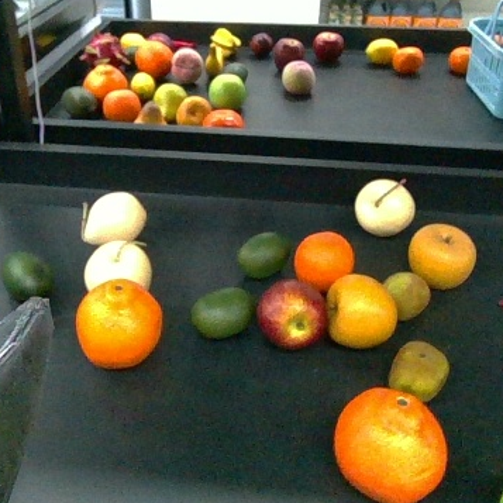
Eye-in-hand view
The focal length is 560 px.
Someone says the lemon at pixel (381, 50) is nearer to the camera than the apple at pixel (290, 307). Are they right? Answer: no
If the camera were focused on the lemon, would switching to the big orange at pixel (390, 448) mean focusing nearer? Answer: yes
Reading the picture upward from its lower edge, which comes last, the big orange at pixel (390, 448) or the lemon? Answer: the lemon
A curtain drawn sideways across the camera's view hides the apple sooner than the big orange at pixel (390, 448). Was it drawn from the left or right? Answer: left
